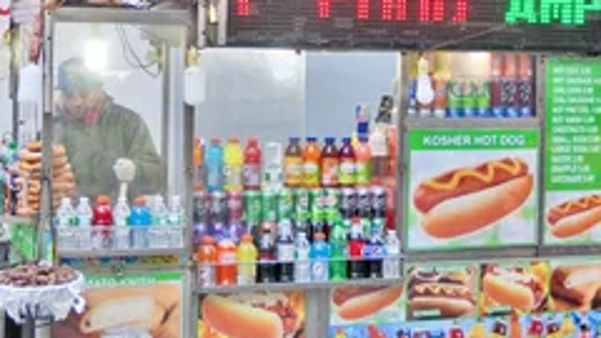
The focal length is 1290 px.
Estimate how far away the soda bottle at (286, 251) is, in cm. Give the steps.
Edges: (285, 220), (286, 282)
Actual size ~ 26.5 cm
Size in pixels = sqrt((286 - 285)**2 + (282 - 220)**2) = 62 px
Distance from the camera = focal length * actual size / size in pixels = 1290 * 26.5 / 62 = 551.4 cm
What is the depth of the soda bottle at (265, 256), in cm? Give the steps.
Edges: (266, 223), (267, 283)
Actual size ~ 25.3 cm
Size in pixels = sqrt((267 - 266)**2 + (283 - 223)**2) = 60 px
Distance from the camera = focal length * actual size / size in pixels = 1290 * 25.3 / 60 = 544.0 cm
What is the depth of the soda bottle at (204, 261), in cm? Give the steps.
Edges: (206, 234), (204, 287)
Actual size ~ 21.9 cm
Size in pixels = sqrt((206 - 204)**2 + (287 - 234)**2) = 53 px
Distance from the camera = focal length * actual size / size in pixels = 1290 * 21.9 / 53 = 533.0 cm
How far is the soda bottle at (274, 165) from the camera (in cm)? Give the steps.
Edges: (273, 141), (273, 189)
Actual size ~ 21.2 cm
Size in pixels = 189 - 141 = 48 px
Distance from the camera = focal length * actual size / size in pixels = 1290 * 21.2 / 48 = 569.8 cm
